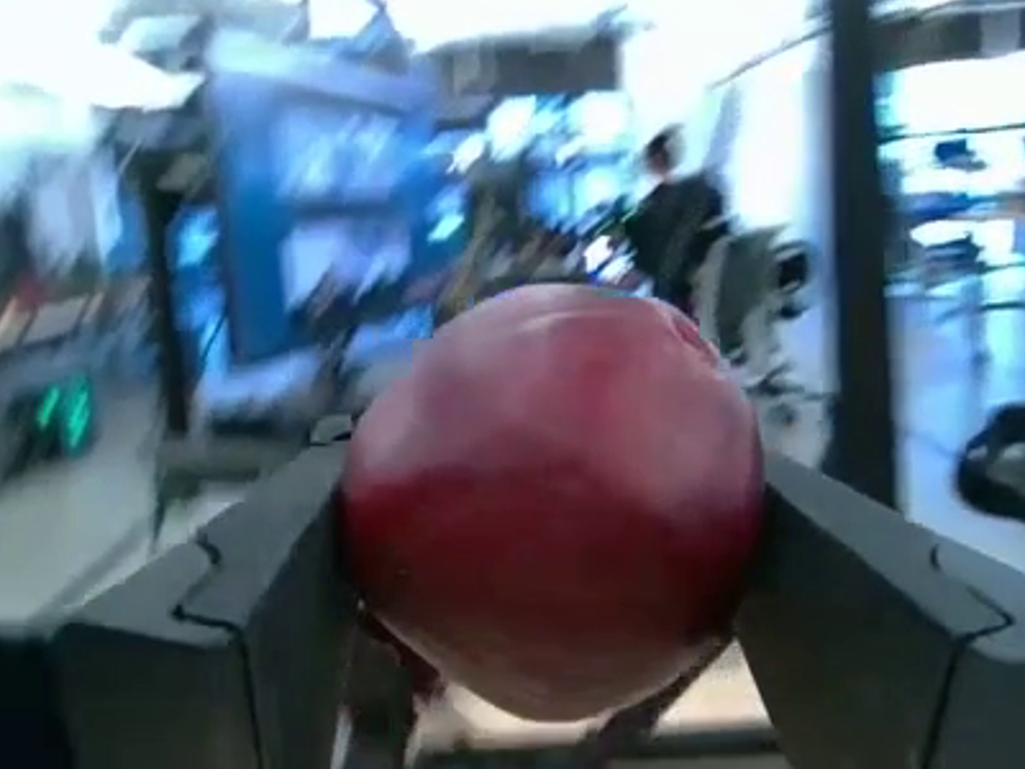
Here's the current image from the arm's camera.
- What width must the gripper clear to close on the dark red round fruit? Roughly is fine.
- Roughly 0.04 metres
